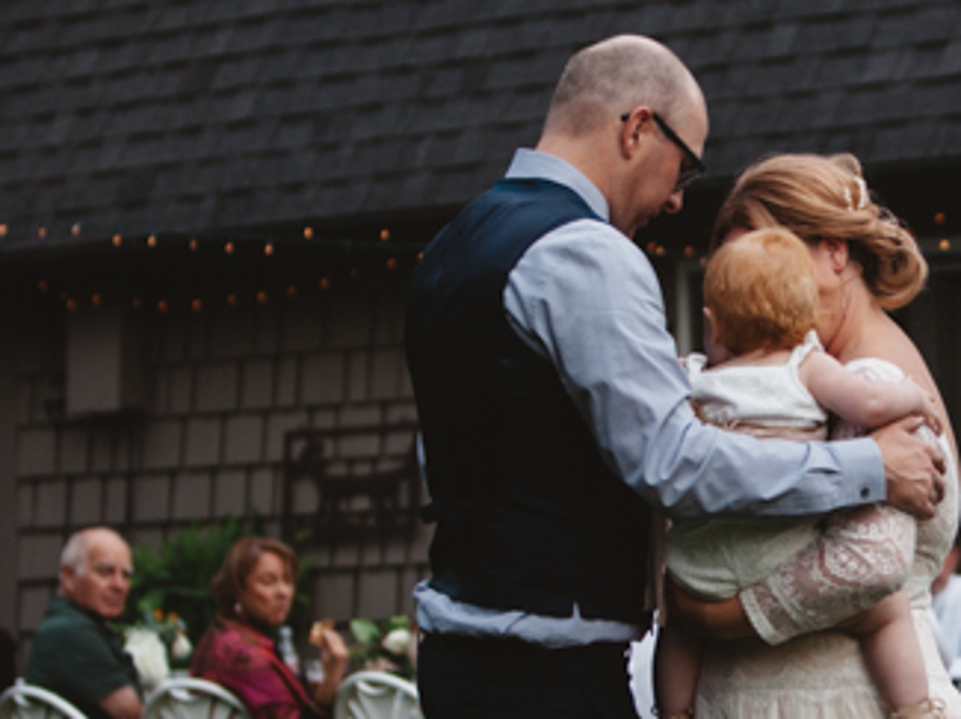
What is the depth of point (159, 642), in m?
9.449
